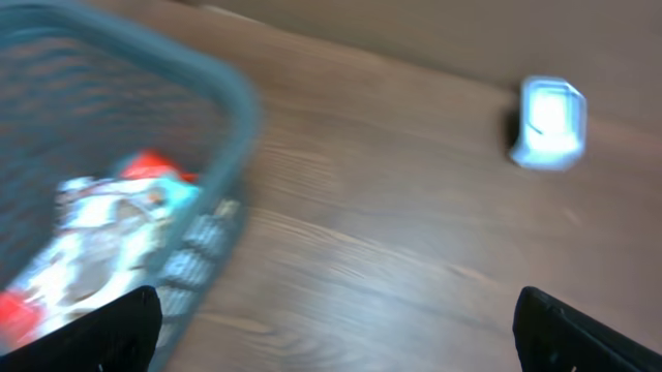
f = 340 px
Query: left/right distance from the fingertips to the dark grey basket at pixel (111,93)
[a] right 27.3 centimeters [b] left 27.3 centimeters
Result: [b] left 27.3 centimeters
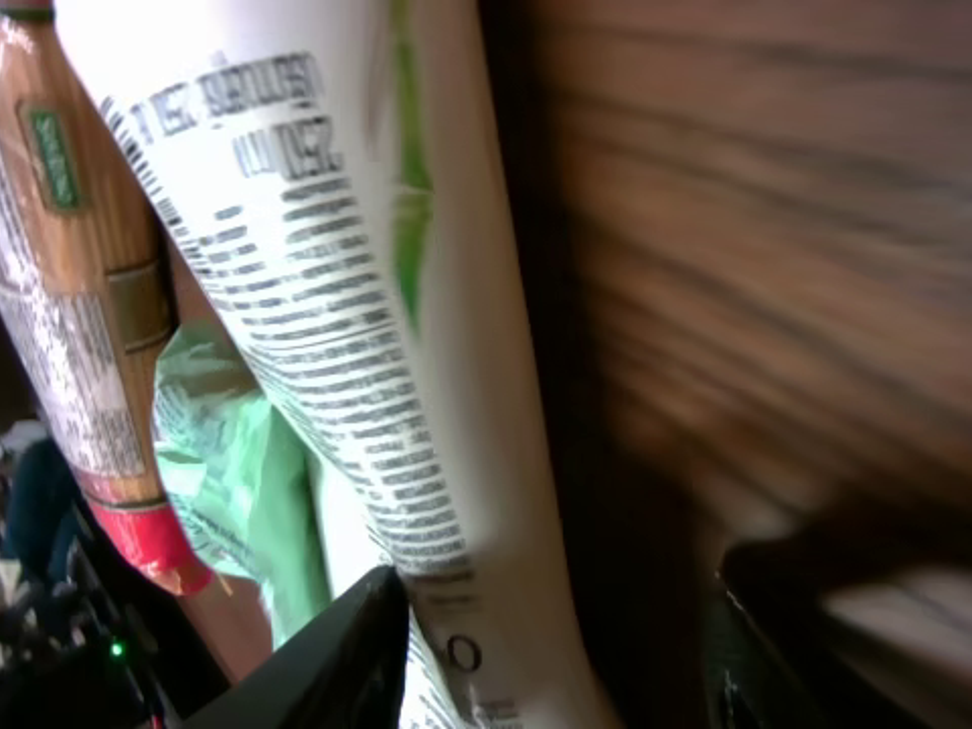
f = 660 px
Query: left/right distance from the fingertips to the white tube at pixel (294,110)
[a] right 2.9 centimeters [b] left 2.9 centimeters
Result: [b] left 2.9 centimeters
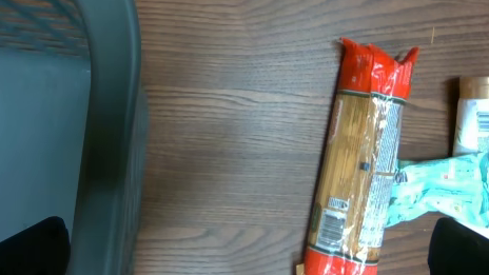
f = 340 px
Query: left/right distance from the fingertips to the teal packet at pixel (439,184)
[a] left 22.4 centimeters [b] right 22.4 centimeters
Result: [b] right 22.4 centimeters
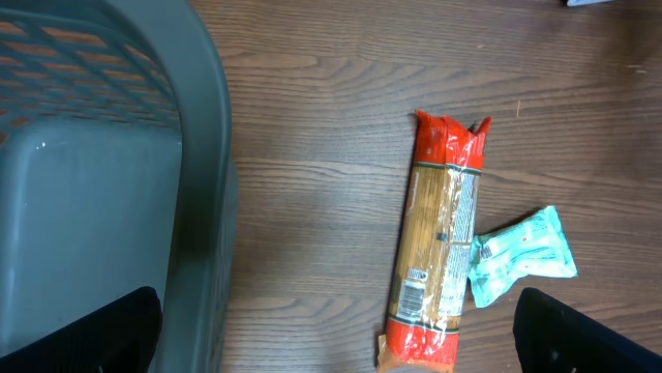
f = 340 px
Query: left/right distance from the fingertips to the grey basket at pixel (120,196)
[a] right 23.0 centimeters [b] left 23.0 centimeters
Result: [b] left 23.0 centimeters
